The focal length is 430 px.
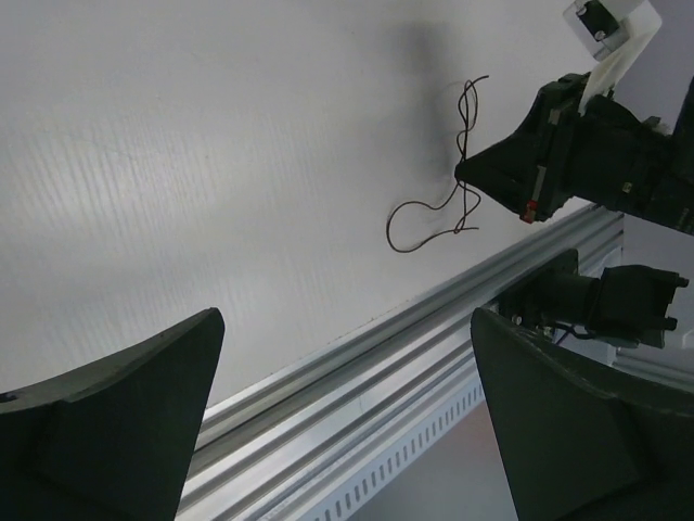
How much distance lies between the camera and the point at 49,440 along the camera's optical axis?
0.216 ft

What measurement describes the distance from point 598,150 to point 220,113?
25.2 centimetres

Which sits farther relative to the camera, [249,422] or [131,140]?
[249,422]

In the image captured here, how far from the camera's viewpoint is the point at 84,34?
0.691ft

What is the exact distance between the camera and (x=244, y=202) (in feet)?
0.91

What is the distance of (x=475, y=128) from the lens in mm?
411

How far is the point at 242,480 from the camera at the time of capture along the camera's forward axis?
308mm

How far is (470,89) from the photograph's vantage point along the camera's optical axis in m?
0.40

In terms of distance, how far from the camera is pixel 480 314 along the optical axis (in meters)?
0.14

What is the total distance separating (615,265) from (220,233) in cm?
73.5

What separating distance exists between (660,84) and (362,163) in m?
0.59

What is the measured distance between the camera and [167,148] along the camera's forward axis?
242mm

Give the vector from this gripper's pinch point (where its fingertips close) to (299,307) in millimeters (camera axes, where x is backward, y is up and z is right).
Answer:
(-167, -11, -24)

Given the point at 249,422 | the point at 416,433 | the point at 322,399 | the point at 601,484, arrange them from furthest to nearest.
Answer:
the point at 416,433 > the point at 322,399 > the point at 249,422 > the point at 601,484

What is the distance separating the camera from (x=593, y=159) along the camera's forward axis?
0.28 m

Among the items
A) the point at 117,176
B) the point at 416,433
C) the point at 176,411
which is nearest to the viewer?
the point at 176,411

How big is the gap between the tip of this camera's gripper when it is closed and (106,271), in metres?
0.15

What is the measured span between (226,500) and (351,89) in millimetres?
314

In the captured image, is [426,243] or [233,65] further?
[426,243]

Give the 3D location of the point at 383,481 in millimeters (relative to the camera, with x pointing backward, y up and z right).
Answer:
(-407, -205, 49)

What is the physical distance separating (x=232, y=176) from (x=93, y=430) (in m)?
0.21

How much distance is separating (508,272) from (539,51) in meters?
0.25

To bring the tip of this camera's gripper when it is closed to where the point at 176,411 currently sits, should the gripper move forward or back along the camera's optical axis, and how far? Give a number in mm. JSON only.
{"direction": "back", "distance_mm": 39}

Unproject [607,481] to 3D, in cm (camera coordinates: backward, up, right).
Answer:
(-6.9, -3.5, 4.6)

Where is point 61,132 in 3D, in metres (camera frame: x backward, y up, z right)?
(-0.211, 0.068, -0.134)

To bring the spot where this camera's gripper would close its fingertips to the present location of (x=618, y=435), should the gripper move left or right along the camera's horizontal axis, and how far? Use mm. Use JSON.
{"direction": "right", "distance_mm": 47}

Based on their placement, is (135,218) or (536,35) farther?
(536,35)
